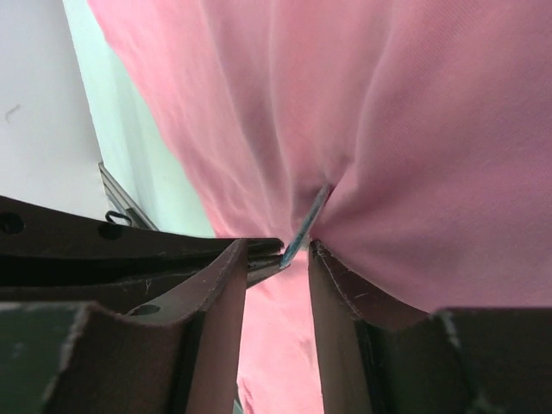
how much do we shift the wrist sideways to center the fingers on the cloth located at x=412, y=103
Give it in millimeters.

right by 44

